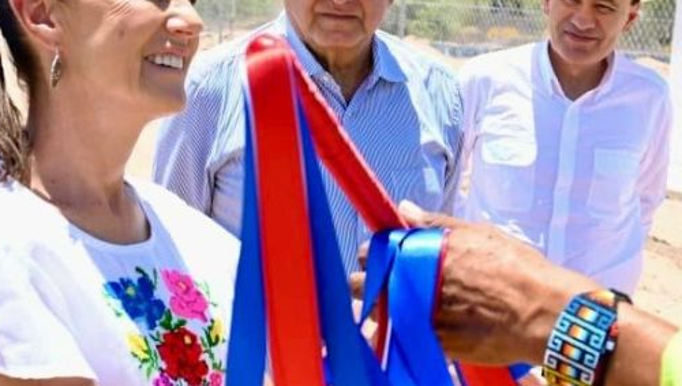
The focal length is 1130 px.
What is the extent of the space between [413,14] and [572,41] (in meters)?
18.6

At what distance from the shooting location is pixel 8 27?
7.81 feet

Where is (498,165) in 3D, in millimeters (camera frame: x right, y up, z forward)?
(607, 104, 4334)

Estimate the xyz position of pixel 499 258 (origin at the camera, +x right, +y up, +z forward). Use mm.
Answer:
(201, -84, 1428)

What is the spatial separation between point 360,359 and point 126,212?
39.3 inches

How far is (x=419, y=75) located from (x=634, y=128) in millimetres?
1030

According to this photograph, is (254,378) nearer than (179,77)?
Yes

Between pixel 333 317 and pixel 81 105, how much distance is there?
1.00 meters

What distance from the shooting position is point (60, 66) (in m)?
2.36

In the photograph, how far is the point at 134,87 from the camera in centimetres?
236

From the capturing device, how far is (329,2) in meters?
3.59

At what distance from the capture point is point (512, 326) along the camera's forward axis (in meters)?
1.39

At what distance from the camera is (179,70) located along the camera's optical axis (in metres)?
2.42

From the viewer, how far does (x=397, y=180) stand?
12.0ft

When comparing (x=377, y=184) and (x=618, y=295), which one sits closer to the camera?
(x=618, y=295)

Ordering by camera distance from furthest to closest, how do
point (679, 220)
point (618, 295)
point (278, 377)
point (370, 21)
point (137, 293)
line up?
point (679, 220), point (370, 21), point (137, 293), point (278, 377), point (618, 295)

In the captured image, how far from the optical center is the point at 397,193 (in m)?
3.64

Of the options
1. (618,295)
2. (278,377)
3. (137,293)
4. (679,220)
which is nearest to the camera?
(618,295)

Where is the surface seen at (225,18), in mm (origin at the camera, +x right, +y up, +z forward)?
(-2482, 3818, 25118)

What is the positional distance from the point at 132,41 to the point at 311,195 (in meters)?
0.88

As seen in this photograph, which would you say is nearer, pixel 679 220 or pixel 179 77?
pixel 179 77

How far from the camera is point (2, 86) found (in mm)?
2383

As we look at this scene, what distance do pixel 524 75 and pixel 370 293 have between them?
2.98 meters
